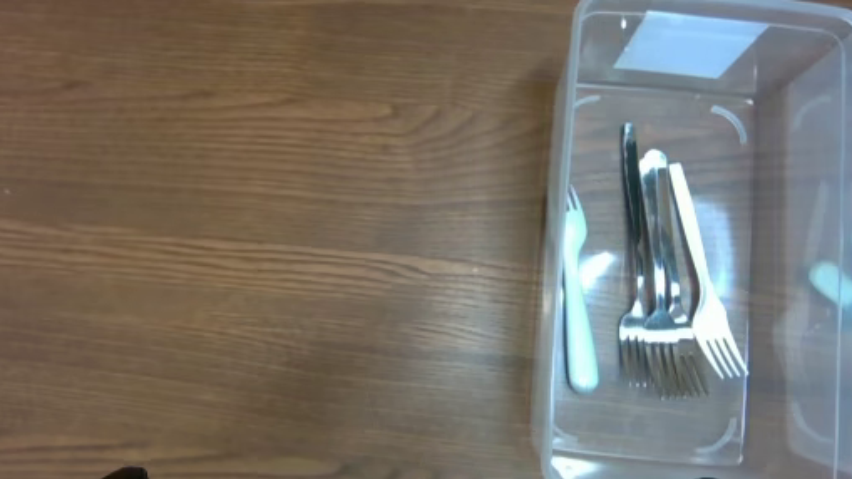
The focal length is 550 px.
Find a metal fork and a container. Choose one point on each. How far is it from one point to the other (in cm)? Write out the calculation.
Metal fork: pixel (665, 334), depth ≈ 40.7 cm
Container: pixel (737, 77), depth ≈ 40.9 cm
Difference in the image plane ≈ 20.2 cm
Depth difference = 40.9 − 40.7 = 0.2 cm
Total distance = √(difference in the image plane² + depth difference²) = √(20.2² + 0.2²) = 20.2 cm
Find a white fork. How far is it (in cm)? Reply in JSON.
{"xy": [579, 335], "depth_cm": 40.5}
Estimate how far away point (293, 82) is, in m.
0.44
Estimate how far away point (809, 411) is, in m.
0.39
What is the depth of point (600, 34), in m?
0.37
